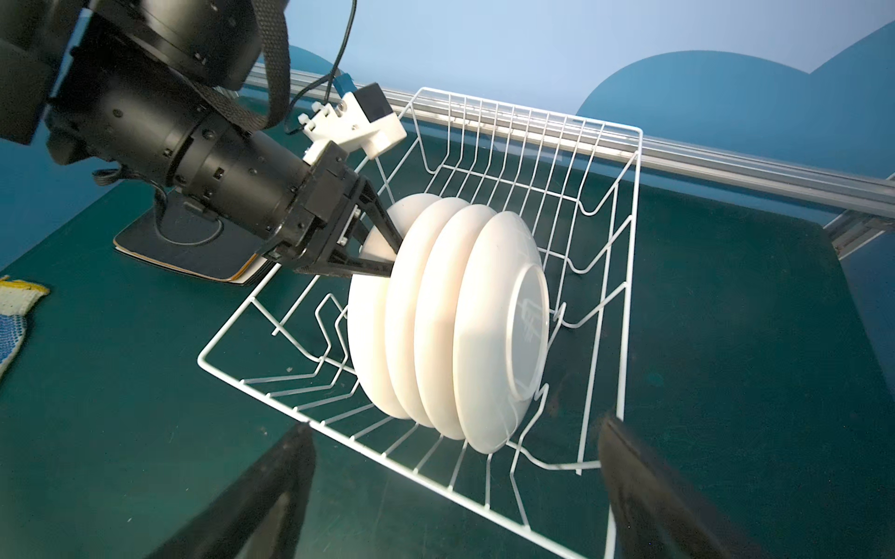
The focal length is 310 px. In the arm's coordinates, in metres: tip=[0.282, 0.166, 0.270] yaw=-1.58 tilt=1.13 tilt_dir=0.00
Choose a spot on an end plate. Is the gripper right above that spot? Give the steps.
End plate: pixel (368, 329)
Spot straight below the gripper: (456, 489)
Error right in the image ≈ -0.059 m
Error up in the image ≈ 0.081 m
Image right, in the arm's axes = (cos(yaw), sin(yaw)) = (cos(-1.58), sin(-1.58)) = (-0.009, -1.000)
Image up, in the arm's axes = (-sin(yaw), cos(yaw)) = (1.000, -0.009)
Move = error right × image right + error up × image up = -0.059 × (-0.009, -1.000) + 0.081 × (1.000, -0.009) = (0.082, 0.058) m
Goal = tip + move = (0.282, 0.166) + (0.082, 0.058) = (0.364, 0.224) m
Distance to move = √(0.082² + 0.058²) = 0.100 m
Lined up (within 0.02 m)? 0.100 ≥ 0.02, so no
